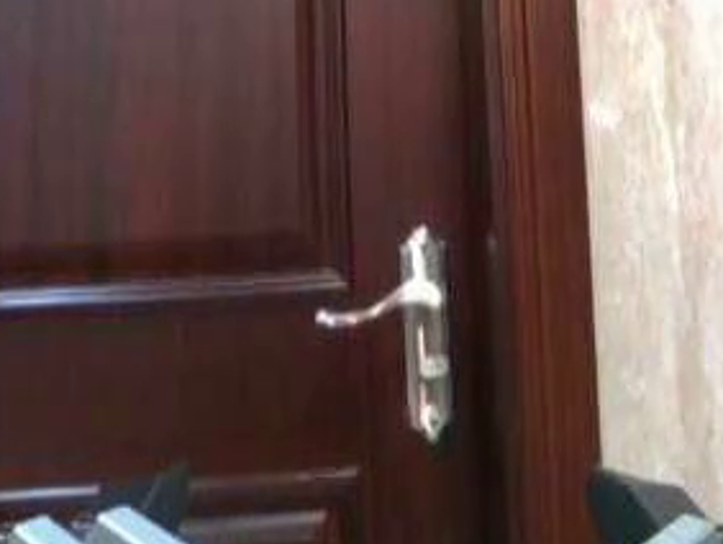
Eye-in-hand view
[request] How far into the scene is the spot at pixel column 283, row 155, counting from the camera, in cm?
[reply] 78.8
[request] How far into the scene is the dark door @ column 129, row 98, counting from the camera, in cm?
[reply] 78.1
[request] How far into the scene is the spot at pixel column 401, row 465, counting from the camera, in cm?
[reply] 78.3
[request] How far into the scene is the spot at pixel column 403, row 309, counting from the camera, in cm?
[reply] 78.3
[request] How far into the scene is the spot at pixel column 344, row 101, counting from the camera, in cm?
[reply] 79.2
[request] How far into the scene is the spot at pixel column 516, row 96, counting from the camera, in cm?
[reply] 69.4
